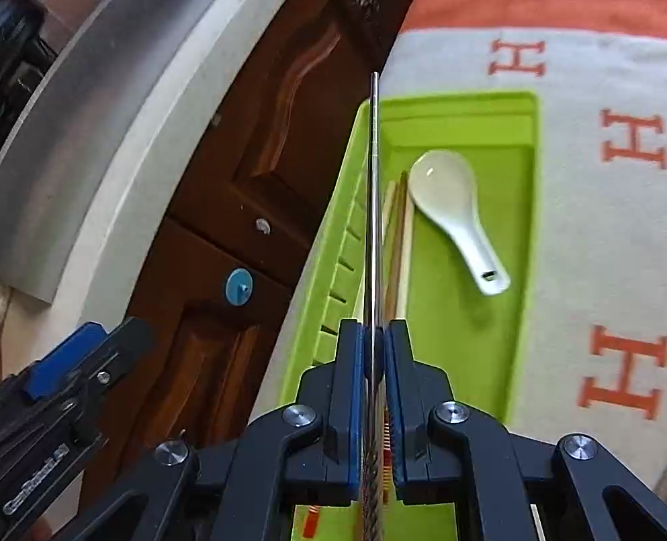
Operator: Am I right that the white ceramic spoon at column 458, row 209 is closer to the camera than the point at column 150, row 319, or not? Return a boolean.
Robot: True
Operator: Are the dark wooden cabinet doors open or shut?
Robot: Shut
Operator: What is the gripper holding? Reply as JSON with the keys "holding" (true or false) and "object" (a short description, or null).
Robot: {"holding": true, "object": "thin shiny metal rod"}
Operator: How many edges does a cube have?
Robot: Twelve
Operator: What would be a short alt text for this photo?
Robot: Gripper above a green utensil tray
